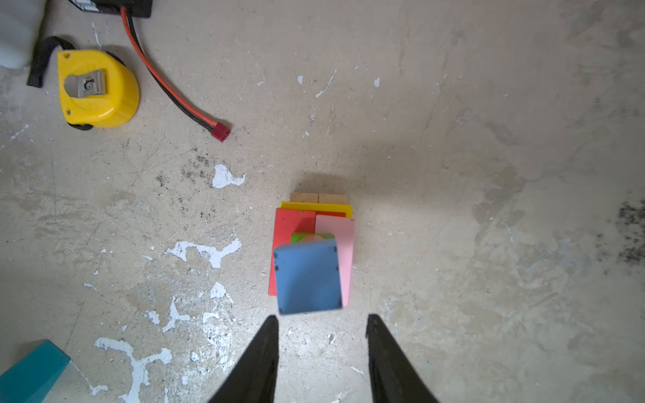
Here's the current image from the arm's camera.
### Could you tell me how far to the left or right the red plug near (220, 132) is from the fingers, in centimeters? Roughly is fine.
Left by 9 centimeters

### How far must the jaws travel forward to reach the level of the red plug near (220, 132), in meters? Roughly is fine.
Approximately 0.15 meters

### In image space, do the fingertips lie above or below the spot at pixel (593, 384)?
Above

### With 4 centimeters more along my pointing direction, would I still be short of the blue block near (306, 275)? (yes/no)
No

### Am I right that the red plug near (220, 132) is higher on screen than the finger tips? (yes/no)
Yes

